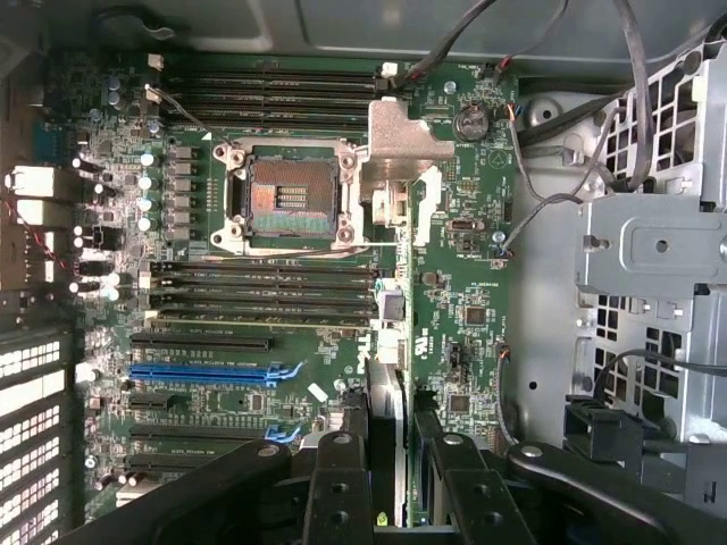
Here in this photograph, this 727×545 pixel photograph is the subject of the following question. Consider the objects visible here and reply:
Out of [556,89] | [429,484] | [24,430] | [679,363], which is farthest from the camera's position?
[556,89]

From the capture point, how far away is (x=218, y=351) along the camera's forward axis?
11.43 inches

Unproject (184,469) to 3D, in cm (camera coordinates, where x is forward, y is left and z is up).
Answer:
(29.2, 11.7, -12.6)

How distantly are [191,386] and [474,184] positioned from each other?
22.8 cm

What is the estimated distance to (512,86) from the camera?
28.7 cm

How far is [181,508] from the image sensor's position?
0.08 meters

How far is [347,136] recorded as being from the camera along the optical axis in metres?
0.29

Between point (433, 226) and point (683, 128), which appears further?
point (433, 226)

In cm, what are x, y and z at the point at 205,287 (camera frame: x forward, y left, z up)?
(28.9, 10.2, -0.6)

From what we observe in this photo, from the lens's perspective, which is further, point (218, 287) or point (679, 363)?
point (218, 287)

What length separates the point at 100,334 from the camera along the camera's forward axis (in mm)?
293

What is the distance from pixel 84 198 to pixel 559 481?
0.31 metres

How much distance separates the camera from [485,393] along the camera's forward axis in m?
0.29

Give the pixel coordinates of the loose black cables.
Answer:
[559, 124]

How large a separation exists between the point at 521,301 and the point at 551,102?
137 mm

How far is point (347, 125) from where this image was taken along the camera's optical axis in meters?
0.28

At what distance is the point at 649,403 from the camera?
0.24 metres

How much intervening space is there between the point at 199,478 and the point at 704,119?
0.26m
